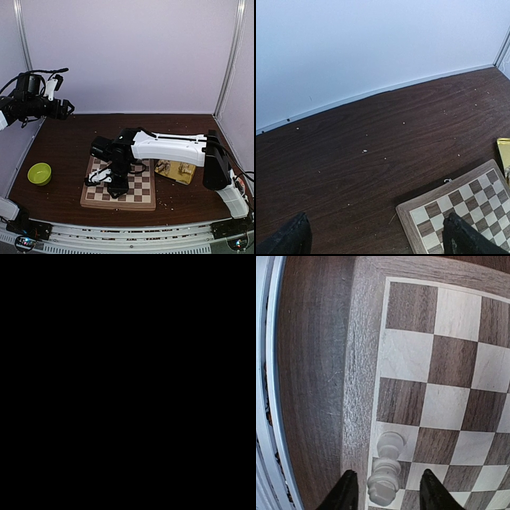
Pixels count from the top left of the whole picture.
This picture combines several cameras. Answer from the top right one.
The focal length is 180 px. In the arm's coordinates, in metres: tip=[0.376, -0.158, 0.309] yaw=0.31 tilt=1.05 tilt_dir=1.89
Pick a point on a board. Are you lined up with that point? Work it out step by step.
Board: at (465, 206)
Going straight down, the gripper lands at: (378, 239)
Offset right in the image ≈ 0.196 m
Offset up in the image ≈ 0.057 m
Image right, in the arm's axes = (cos(yaw), sin(yaw)) = (cos(0.31), sin(0.31)) = (0.952, 0.305)
Image up, in the arm's axes = (-sin(yaw), cos(yaw)) = (-0.305, 0.952)
Move = offset right × image right + offset up × image up = 0.196 × (0.952, 0.305) + 0.057 × (-0.305, 0.952) = (0.169, 0.114) m
Goal = tip + move = (0.376, -0.158) + (0.169, 0.114) = (0.545, -0.044) m
Distance to move = √(0.169² + 0.114²) = 0.204 m
Lined up (within 0.02 m)? 0.204 ≥ 0.02, so no
